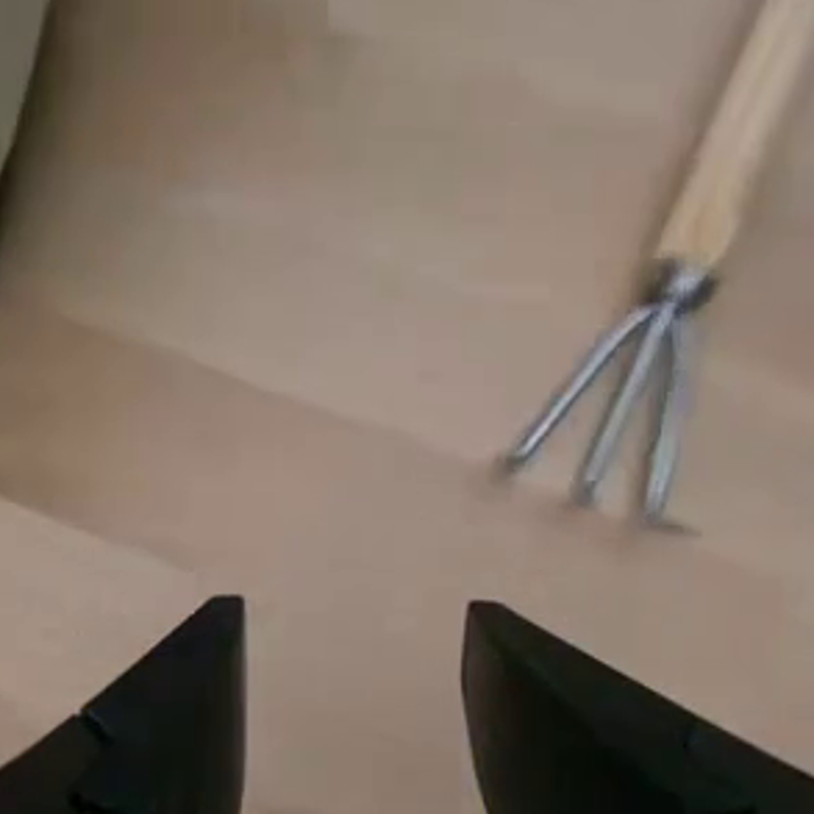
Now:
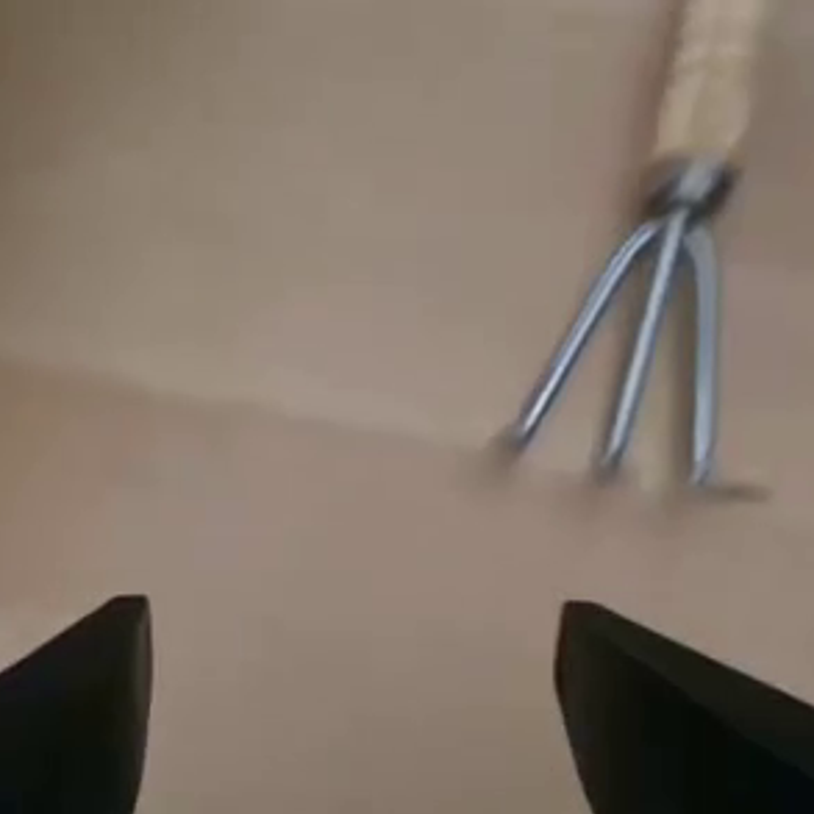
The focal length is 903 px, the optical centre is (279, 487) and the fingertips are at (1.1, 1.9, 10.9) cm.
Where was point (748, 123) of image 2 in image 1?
[732, 241]
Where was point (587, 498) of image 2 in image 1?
[562, 515]
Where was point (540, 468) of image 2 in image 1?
[528, 486]
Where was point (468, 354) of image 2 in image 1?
[485, 388]
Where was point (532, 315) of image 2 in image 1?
[540, 365]
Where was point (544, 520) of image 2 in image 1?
[524, 528]
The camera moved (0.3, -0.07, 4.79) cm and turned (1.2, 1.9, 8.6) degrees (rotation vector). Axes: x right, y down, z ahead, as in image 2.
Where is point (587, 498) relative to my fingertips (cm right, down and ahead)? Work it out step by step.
Match in image 1: (562, 515)
Lens distortion: small
Without the rotation = (562, 515) rotated by (-1.2, -1.9, -8.6) degrees = (532, 493)
Disparity in x = 532 - 587 = -55 px
Pixels from centre = 532 - 279 = 253 px
Depth = (focal length * move right - pixels from centre * move ahead) / disparity = (903 * 0.3 - 253 * 4.79) / (-55) = (270.9 - 1211.87) / (-55) = -940.97 / (-55) = 17.1 cm
Right of the camera = (x - centre x) * depth / focal length = (587 - 279) * 17.1 / 903 = 5.8 cm
Down from the camera = (y - centre y) * depth / focal length = (498 - 487) * 17.1 / 903 = 0.2 cm
From the fingertips = (right, down, depth) - fingertips = (5.8, 0.2, 17.1) - (1.1, 1.9, 10.9) = (4.7, -1.7, 6.2) cm
Between the fingers? no
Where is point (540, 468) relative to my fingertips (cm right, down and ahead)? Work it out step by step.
Match in image 1: (528, 486)
Lens distortion: small
Without the rotation = (528, 486) rotated by (-1.2, -1.9, -8.6) degrees = (495, 470)
Disparity in x = 495 - 540 = -45 px
Pixels from centre = 495 - 279 = 216 px
Depth = (focal length * move right - pixels from centre * move ahead) / disparity = (903 * 0.3 - 216 * 4.79) / (-45) = (270.9 - 1034.64) / (-45) = -763.74 / (-45) = 17.0 cm
Right of the camera = (x - centre x) * depth / focal length = (540 - 279) * 17.0 / 903 = 4.9 cm
Down from the camera = (y - centre y) * depth / focal length = (468 - 487) * 17.0 / 903 = -0.4 cm
From the fingertips = (right, down, depth) - fingertips = (4.9, -0.4, 17.0) - (1.1, 1.9, 10.9) = (3.8, -2.3, 6.1) cm
Between the fingers? no
